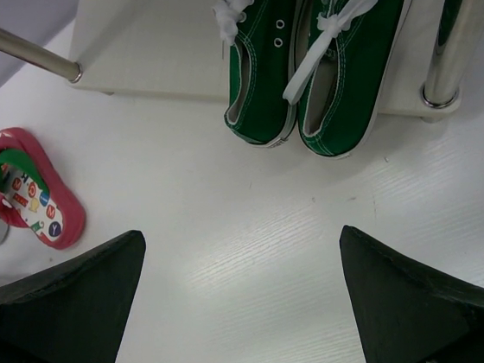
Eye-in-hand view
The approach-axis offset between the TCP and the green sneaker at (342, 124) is 14.5 cm.
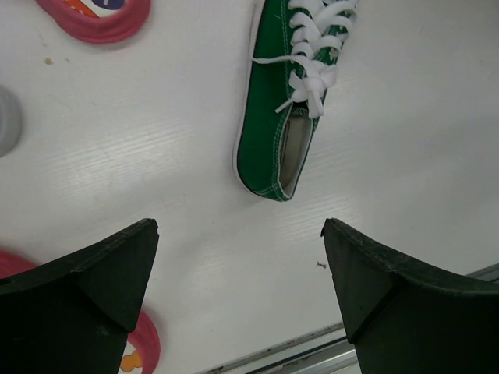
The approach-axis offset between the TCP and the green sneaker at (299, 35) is 17.1 cm.
